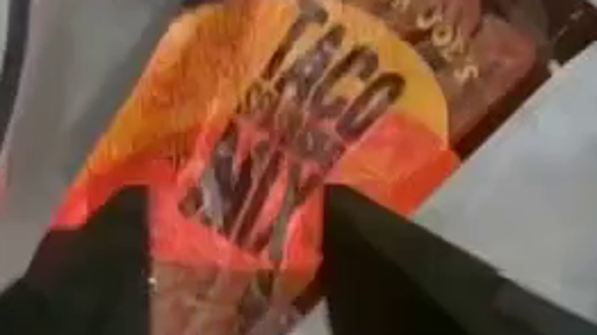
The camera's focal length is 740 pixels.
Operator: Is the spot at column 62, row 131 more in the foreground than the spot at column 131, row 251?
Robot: No.
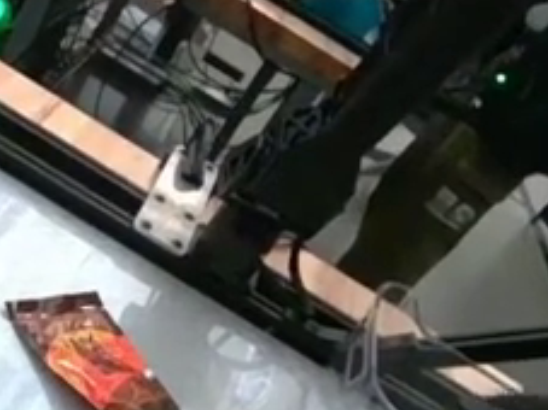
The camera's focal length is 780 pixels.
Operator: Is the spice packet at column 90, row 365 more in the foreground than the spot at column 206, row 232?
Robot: Yes.
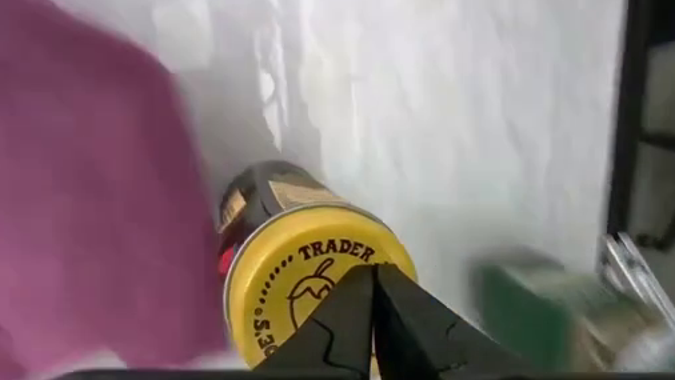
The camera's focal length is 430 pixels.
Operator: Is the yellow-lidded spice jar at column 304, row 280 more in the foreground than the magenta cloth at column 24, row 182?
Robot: Yes.
